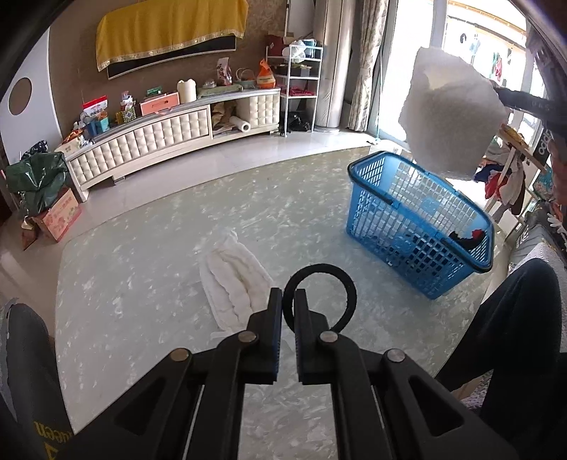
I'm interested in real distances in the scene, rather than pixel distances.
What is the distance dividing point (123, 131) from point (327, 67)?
1.694m

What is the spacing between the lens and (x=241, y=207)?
0.431m

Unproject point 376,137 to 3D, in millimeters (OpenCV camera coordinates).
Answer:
(920, -1028, 1911)

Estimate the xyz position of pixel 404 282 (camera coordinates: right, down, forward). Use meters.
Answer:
(0.203, 0.077, 0.330)

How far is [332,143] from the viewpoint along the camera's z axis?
171.6cm

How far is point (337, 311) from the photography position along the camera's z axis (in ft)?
0.963

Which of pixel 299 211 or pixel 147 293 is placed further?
pixel 299 211

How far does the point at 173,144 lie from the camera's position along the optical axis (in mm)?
1303

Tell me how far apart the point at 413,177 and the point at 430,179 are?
0.037 metres

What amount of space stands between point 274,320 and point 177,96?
5.058ft

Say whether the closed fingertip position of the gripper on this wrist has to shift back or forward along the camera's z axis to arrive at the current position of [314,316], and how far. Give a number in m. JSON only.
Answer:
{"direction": "back", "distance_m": 0.034}

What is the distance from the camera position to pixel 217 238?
0.372 meters

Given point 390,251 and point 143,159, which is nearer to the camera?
point 390,251

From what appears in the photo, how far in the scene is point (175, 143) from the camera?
51.27 inches

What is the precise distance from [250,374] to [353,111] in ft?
7.481

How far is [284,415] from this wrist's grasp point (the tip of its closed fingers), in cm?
18.7

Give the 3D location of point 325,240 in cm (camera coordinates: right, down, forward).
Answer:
(6.9, 0.4, 38.5)

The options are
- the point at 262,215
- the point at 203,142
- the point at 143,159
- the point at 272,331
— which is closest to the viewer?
the point at 272,331

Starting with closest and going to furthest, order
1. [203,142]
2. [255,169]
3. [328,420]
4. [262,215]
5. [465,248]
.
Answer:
[328,420]
[465,248]
[262,215]
[255,169]
[203,142]

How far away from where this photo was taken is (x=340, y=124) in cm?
199.0

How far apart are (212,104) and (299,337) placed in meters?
1.836

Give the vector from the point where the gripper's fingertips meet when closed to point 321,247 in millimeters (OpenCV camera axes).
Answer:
(61, -17, 241)

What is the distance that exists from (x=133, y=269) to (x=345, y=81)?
85.87 inches

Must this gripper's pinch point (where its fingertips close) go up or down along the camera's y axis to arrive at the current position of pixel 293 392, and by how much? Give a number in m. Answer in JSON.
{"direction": "down", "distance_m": 0.154}

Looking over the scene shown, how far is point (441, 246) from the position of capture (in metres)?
0.232

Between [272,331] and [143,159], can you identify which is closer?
[272,331]

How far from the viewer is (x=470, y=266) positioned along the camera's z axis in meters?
0.199
